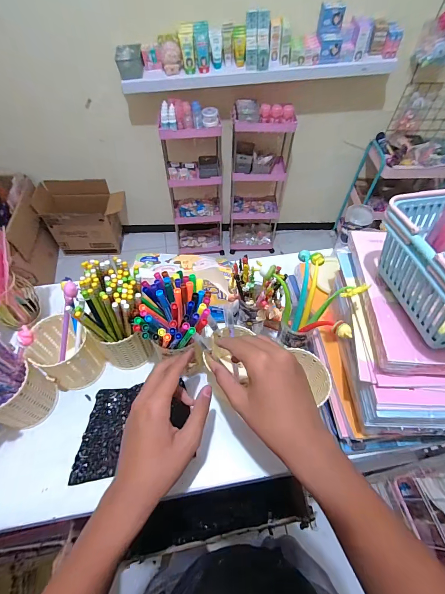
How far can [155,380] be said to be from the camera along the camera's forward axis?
35.4cm

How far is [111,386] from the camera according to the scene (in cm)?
49.3

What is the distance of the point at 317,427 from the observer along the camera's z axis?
0.310 meters

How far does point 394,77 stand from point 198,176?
40.02 inches

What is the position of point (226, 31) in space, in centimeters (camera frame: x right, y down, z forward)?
(1.6, -105.7, 121.4)

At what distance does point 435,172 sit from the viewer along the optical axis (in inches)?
58.23

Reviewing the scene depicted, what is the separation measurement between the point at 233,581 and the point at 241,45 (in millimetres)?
1636

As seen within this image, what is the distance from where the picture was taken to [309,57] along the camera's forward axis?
1.249 metres

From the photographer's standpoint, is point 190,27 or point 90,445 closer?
point 90,445

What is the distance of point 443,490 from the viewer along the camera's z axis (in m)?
1.015

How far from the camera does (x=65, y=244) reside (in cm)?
199.6

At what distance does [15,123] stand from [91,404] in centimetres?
214.6

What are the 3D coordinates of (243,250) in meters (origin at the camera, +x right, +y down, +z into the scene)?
(0.145, -0.321, 2.096)

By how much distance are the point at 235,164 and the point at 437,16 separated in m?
0.976

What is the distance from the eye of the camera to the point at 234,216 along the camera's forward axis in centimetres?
188.5

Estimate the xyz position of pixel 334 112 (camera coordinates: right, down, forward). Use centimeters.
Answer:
(59.7, -98.1, 161.4)

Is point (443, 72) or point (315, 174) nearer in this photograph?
point (443, 72)

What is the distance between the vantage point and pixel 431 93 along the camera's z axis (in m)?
1.494

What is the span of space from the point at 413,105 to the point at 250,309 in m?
1.592

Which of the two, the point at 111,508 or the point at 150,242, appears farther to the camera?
the point at 150,242

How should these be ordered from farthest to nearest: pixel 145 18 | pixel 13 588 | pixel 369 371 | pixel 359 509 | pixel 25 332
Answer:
1. pixel 145 18
2. pixel 13 588
3. pixel 25 332
4. pixel 369 371
5. pixel 359 509

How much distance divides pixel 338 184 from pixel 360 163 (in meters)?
0.170

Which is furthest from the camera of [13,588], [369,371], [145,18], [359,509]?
[145,18]
